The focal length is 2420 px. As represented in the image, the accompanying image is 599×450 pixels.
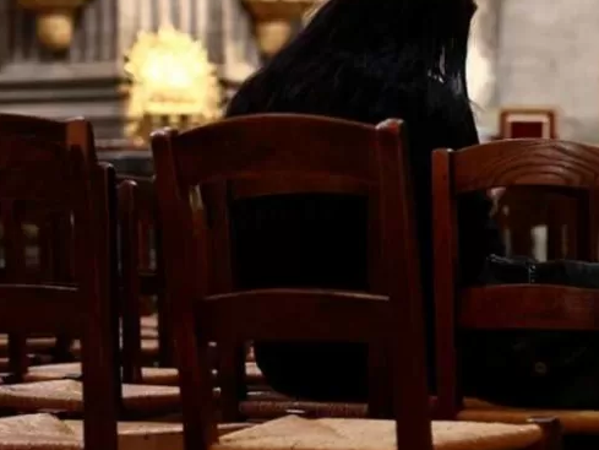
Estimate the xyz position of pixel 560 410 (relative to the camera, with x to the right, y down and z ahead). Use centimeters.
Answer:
(47, 34, 439)

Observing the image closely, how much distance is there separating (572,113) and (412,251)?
1310cm

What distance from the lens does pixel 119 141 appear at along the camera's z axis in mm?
13429

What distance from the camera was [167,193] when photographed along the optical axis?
3.75 m

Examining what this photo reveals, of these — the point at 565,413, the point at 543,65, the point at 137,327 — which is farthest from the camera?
the point at 543,65

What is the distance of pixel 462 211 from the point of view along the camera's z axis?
434cm

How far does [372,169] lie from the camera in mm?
3582

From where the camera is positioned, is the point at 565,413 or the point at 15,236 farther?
the point at 15,236

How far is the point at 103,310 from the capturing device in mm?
3786

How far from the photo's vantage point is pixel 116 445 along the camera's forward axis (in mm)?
3864

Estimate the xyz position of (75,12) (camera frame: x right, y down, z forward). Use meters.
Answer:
(-1.31, -1.25, 14.35)

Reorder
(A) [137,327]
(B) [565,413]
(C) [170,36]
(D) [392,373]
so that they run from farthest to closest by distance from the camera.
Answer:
(C) [170,36]
(A) [137,327]
(B) [565,413]
(D) [392,373]

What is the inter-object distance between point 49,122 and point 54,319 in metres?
0.31

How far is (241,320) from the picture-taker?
3.79 meters

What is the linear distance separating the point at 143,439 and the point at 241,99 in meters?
0.93

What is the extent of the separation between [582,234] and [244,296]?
170 cm

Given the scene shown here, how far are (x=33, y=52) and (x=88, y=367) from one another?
36.0 ft

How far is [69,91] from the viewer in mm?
14292

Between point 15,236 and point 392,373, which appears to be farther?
point 15,236

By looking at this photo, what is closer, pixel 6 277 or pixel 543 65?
pixel 6 277

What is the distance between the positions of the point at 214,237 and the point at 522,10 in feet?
42.6

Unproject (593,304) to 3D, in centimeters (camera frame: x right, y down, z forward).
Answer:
(49, 13, 399)

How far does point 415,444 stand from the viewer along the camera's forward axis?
3.52 meters
